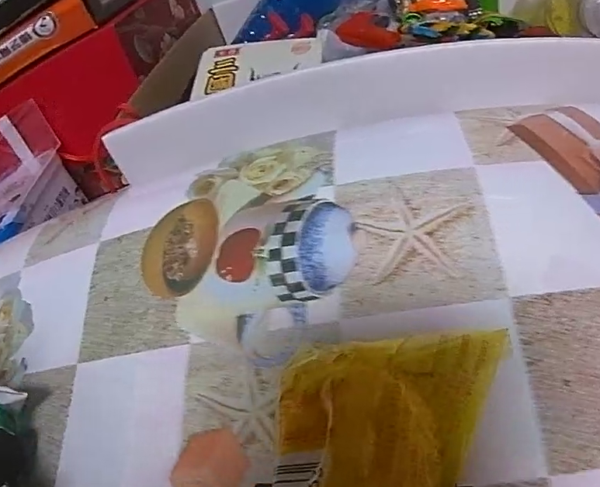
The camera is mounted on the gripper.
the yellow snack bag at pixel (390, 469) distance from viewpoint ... 9.5 centimeters.
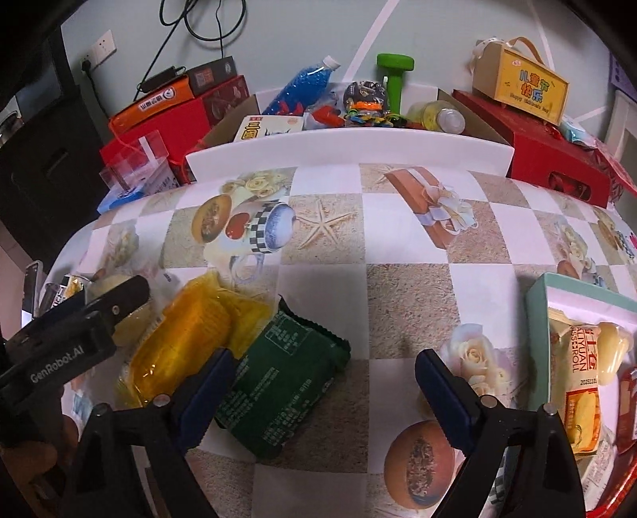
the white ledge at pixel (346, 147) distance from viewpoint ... 23.1 centimeters.
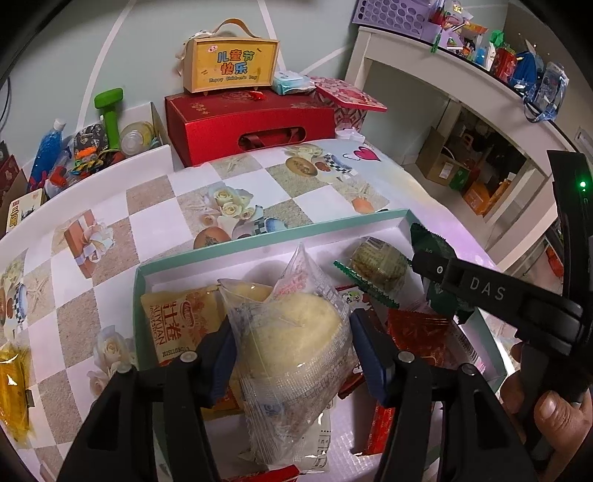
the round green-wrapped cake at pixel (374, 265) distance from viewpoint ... 19.1 centimeters.
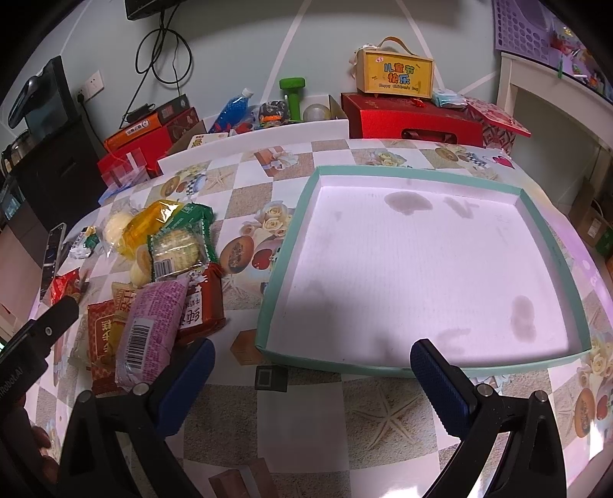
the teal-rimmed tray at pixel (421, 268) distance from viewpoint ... 19.7 centimeters.
